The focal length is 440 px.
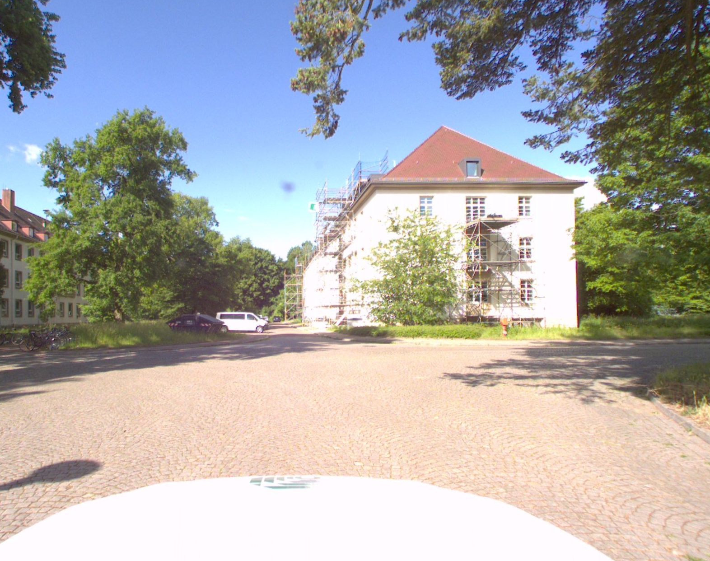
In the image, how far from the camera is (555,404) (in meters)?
8.16

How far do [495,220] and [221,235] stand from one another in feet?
146

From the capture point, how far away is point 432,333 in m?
26.6

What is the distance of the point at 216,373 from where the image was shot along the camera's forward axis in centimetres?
1119

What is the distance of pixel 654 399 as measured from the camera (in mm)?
8649

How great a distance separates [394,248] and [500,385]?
22.1 metres

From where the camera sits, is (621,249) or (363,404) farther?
(621,249)

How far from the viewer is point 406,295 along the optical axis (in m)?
31.4

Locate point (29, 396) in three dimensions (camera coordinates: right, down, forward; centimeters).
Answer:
(-668, 234, 786)

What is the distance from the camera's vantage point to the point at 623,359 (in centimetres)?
1584

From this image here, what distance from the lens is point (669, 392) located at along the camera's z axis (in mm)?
8565

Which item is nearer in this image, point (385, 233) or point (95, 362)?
point (95, 362)

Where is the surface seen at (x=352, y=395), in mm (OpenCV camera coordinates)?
(-101, 2162, 8283)

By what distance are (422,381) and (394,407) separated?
326 cm

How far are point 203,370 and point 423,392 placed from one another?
6.34 metres

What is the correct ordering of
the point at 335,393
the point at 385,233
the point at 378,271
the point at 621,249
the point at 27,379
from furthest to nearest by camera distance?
1. the point at 385,233
2. the point at 378,271
3. the point at 621,249
4. the point at 27,379
5. the point at 335,393

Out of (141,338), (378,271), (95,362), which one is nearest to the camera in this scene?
(95,362)

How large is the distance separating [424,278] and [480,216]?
413 inches

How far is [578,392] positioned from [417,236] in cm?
2210

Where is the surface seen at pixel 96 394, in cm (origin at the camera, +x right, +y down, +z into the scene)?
(-540, 232, 823)

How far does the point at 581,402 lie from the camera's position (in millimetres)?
8418

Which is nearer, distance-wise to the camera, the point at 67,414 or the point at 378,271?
the point at 67,414

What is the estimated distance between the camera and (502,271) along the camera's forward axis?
1535 inches
